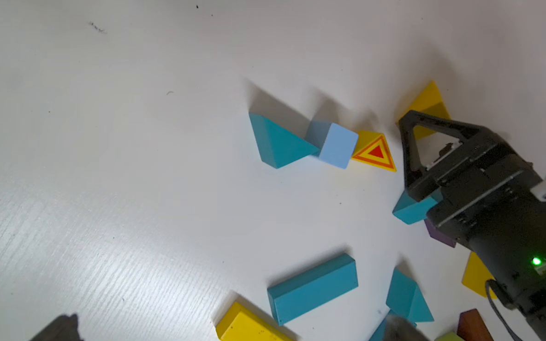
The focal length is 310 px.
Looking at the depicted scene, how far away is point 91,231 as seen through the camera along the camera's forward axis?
21.5 cm

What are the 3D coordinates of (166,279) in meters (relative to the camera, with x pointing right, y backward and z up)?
(-0.089, -0.248, -0.084)

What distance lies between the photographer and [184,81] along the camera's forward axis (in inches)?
8.77

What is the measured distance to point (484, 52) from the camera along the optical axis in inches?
13.94

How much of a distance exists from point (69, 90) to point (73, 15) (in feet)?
0.149

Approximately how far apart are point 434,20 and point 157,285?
13.39 inches

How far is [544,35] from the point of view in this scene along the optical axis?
389 millimetres

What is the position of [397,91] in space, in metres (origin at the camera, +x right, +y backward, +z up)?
(0.115, -0.313, 0.071)

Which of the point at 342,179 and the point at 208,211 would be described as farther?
the point at 342,179

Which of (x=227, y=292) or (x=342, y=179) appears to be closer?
(x=227, y=292)

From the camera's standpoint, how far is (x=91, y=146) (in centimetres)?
20.3

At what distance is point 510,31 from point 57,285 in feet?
1.603

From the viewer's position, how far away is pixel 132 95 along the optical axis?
0.208 meters

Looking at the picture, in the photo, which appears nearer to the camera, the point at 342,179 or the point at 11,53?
the point at 11,53

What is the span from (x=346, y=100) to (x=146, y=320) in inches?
9.76

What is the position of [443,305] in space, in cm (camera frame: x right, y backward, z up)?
(20.1, -41.3, -15.1)

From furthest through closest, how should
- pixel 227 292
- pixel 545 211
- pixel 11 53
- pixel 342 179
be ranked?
pixel 342 179 > pixel 227 292 > pixel 545 211 > pixel 11 53

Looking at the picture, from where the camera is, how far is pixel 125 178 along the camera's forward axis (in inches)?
8.57

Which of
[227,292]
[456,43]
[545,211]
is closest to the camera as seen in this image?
[545,211]

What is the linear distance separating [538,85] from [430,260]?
0.229m

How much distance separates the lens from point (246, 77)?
9.60 inches

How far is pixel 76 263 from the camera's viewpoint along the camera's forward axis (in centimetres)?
21.4

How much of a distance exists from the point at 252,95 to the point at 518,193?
20.0cm
